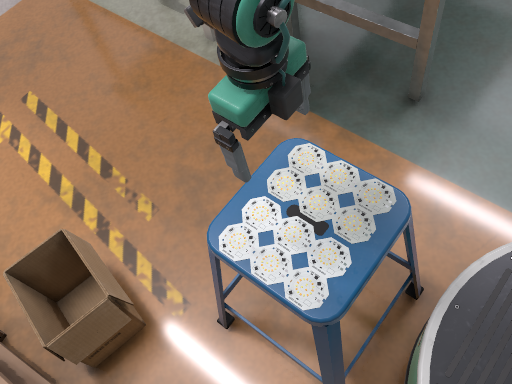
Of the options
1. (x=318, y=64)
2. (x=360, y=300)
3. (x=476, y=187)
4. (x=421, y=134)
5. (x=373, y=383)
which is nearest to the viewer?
(x=373, y=383)

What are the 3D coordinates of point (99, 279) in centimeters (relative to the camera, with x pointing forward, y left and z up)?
(99.0, 32.1, -18.0)

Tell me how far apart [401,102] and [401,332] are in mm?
645

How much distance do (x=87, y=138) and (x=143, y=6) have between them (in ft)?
1.932

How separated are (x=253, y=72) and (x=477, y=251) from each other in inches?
34.63

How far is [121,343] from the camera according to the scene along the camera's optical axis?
1.128m

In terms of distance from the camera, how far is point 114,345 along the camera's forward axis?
111.2 centimetres

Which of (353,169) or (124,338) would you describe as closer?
(353,169)

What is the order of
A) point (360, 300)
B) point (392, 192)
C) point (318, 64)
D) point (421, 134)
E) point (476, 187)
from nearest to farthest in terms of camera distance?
1. point (392, 192)
2. point (360, 300)
3. point (476, 187)
4. point (421, 134)
5. point (318, 64)

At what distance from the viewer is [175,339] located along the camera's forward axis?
3.691 feet

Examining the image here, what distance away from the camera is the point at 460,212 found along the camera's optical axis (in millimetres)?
1173

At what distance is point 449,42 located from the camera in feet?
4.741

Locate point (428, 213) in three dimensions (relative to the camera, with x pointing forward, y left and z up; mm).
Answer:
(1184, -423, -53)

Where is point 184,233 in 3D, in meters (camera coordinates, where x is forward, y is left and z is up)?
(1.261, 0.187, -0.108)

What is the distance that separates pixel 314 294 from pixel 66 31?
4.953 feet

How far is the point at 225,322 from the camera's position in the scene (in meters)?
1.071

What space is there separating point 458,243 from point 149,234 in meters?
0.770

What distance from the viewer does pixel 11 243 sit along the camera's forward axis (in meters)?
1.328

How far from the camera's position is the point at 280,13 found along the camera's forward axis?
391mm

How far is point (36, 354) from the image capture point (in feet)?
3.802

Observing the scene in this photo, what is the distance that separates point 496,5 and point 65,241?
141.7 centimetres

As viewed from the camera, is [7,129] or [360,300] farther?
[7,129]

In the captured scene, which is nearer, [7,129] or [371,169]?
[371,169]
